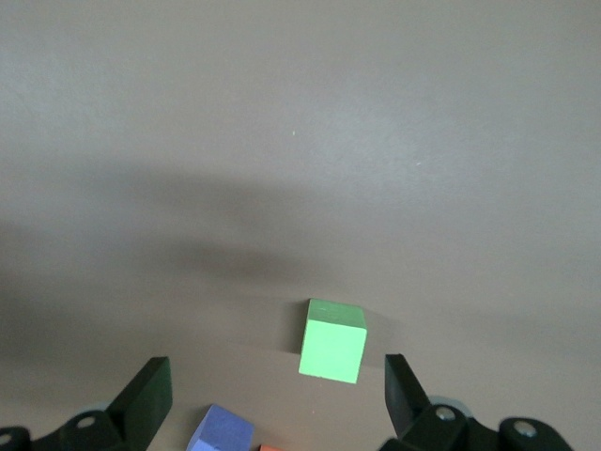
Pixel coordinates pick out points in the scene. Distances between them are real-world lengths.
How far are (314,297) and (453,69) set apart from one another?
279 mm

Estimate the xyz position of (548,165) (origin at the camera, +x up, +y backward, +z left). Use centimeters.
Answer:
(6.4, -37.9, -25.9)

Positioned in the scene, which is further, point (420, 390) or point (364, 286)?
point (364, 286)

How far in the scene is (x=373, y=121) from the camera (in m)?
0.374

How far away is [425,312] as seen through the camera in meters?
0.408

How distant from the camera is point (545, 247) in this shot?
0.394 m

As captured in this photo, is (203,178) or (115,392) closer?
(203,178)

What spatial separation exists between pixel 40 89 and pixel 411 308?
1.507ft

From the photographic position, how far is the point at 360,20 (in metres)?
0.358

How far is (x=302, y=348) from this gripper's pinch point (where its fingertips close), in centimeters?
20.0

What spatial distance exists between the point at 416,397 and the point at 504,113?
1.158ft

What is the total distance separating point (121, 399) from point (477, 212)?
37.4cm

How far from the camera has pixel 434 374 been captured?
42.1 cm

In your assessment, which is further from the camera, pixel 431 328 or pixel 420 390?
pixel 431 328

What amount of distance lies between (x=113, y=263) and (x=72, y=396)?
0.177 m

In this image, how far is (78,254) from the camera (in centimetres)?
40.2

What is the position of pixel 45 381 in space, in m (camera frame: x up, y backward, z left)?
(-0.185, -0.429, 0.306)

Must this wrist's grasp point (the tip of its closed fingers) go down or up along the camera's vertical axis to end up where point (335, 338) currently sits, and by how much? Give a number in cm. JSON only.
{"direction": "down", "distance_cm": 4.9}

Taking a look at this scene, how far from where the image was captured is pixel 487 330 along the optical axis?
1.348 feet

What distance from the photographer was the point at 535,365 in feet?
1.369

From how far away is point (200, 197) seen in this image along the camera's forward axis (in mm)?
390

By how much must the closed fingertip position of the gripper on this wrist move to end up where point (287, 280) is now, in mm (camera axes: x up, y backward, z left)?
(1, -240, 6)

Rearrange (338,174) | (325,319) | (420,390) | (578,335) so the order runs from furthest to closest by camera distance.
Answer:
(578,335) > (338,174) > (325,319) > (420,390)

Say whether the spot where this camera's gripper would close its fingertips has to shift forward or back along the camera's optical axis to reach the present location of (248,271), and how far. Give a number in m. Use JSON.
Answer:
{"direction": "forward", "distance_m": 0.239}

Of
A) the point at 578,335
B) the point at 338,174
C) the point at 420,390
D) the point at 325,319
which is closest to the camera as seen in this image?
the point at 420,390

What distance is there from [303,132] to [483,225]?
217mm

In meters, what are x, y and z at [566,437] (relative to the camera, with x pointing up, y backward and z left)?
(-0.252, -0.432, -0.316)
